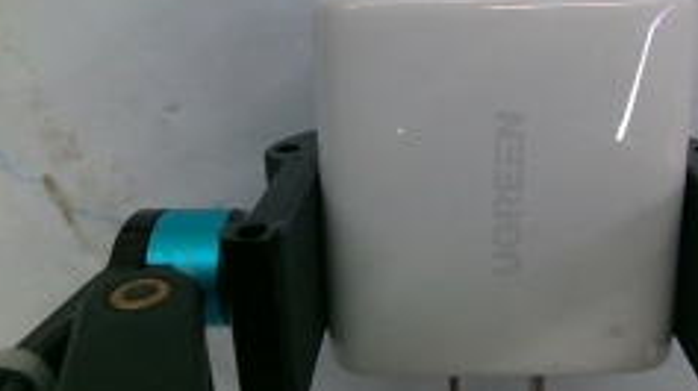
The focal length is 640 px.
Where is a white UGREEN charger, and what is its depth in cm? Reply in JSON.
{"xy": [505, 92], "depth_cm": 7.9}
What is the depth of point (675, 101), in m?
0.08
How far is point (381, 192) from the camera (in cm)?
8.2
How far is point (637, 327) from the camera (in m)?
0.09
